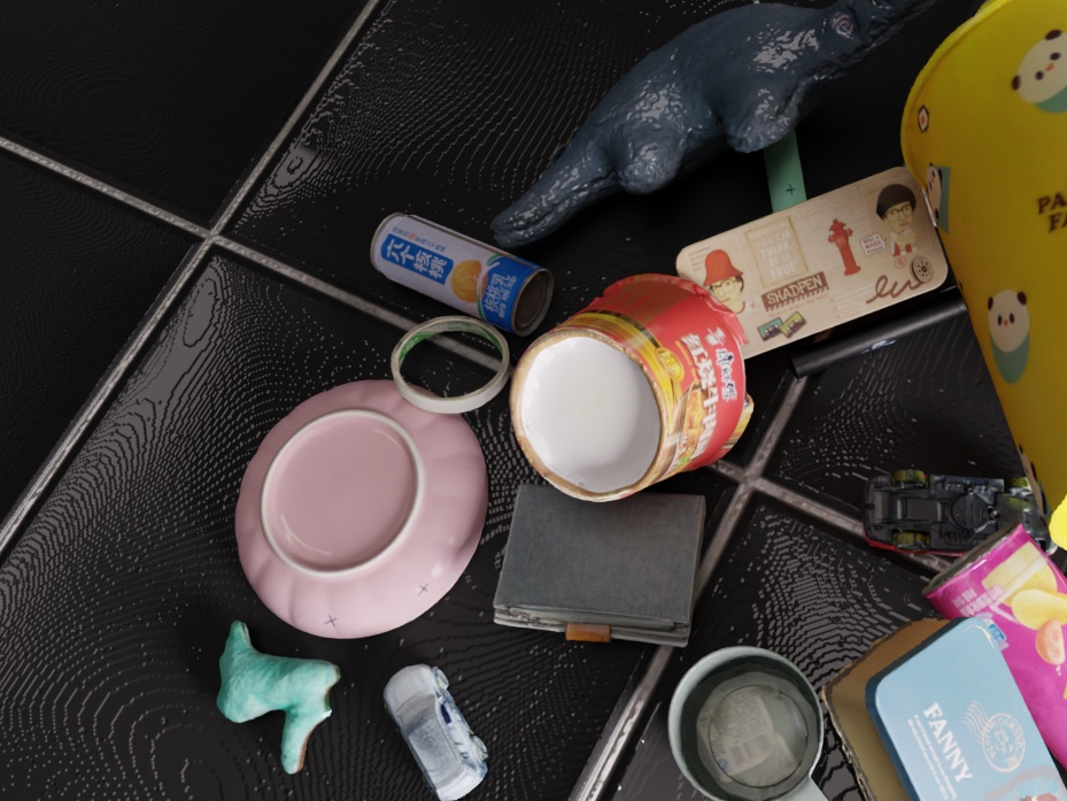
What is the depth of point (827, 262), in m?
0.68
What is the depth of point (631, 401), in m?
0.61
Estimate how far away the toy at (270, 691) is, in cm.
71.2
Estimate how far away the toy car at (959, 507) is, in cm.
66.0
